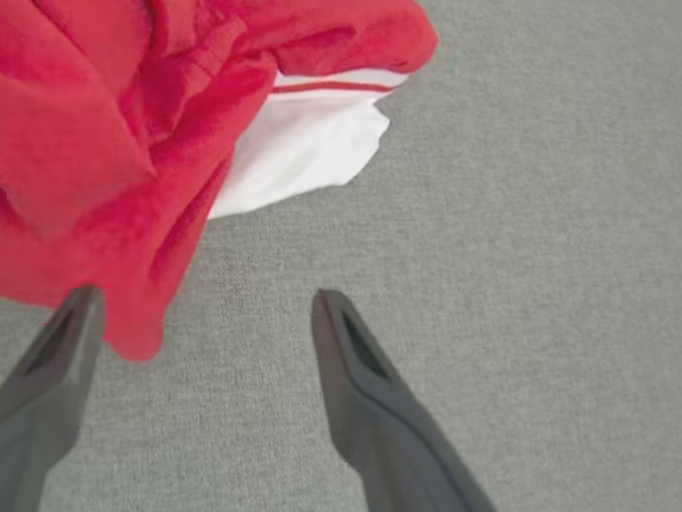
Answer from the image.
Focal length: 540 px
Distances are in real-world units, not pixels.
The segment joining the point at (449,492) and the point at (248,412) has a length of 5.0 in.
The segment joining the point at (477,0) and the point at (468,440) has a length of 8.3 in.
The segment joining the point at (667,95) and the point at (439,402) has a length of 8.9 in.
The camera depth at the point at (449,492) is 2.9 in.
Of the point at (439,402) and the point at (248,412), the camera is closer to the point at (248,412).
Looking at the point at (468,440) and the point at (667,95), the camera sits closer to the point at (468,440).
